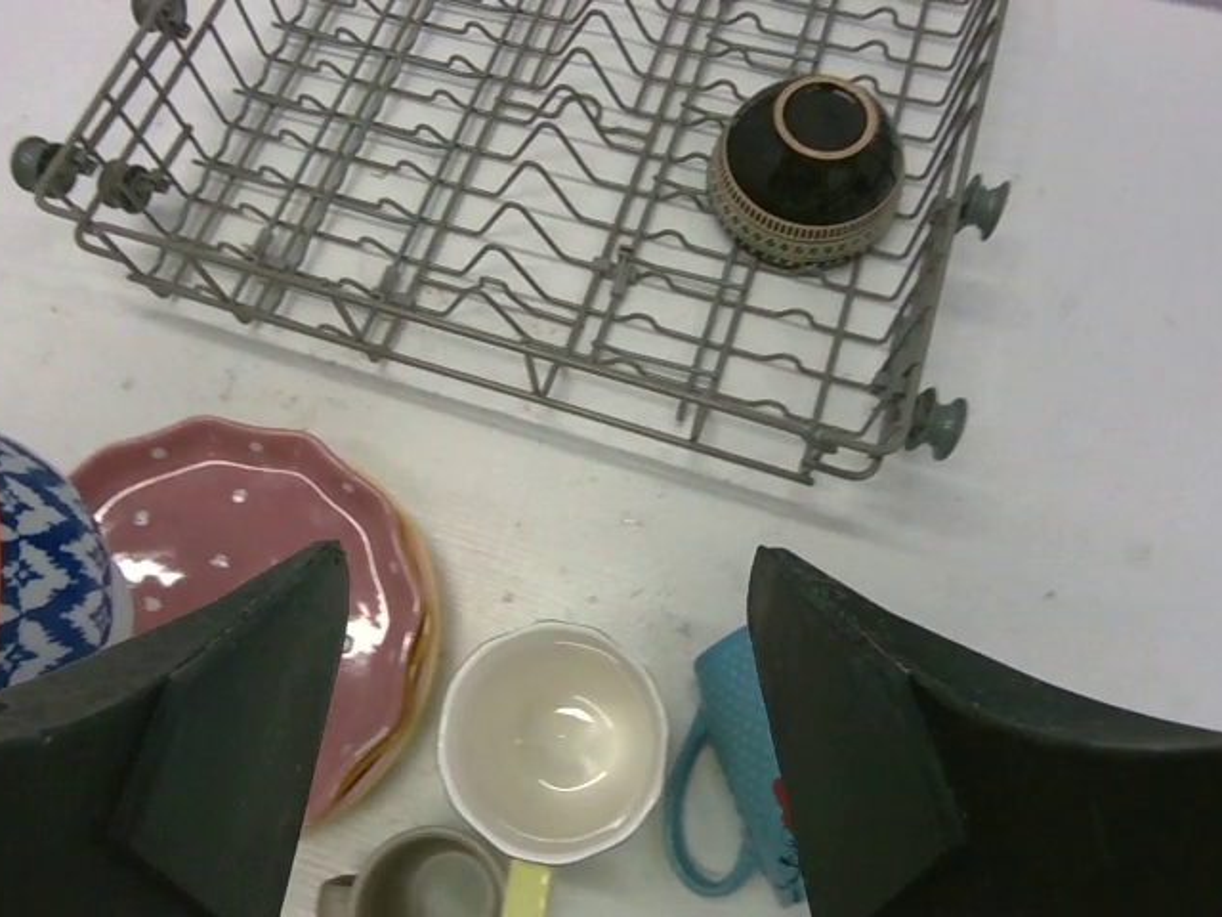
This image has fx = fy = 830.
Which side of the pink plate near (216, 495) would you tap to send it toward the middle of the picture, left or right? left
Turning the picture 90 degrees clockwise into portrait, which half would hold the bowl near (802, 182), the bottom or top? bottom
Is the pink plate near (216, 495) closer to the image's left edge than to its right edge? yes
